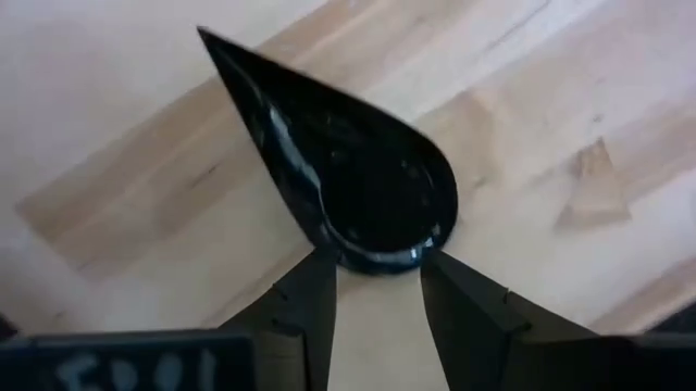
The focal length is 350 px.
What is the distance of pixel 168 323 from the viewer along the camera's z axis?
0.430ft

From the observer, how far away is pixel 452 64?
4.67 inches

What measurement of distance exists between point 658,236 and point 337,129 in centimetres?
15.0

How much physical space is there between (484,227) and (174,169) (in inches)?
4.52

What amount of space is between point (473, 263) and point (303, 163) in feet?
0.268

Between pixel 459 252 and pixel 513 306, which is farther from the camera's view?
pixel 459 252

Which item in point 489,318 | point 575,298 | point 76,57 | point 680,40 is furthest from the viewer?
point 575,298

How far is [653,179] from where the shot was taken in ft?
0.468

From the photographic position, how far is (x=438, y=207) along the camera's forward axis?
11.8cm

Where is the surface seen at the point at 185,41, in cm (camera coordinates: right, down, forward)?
(-5.0, -4.8, 10.6)

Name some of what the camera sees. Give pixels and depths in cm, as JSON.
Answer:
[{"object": "black teardrop-shaped plate", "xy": [359, 173], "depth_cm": 11.0}]

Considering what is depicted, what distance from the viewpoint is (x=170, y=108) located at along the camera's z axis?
11.0 centimetres

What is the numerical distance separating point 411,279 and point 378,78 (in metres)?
0.077

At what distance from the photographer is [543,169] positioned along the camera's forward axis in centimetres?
13.4

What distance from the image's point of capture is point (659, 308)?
163mm

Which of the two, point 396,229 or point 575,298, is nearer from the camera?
point 396,229

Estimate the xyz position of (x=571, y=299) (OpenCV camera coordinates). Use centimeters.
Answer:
(9.8, 4.5, 15.5)

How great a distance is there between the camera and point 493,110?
0.410 feet
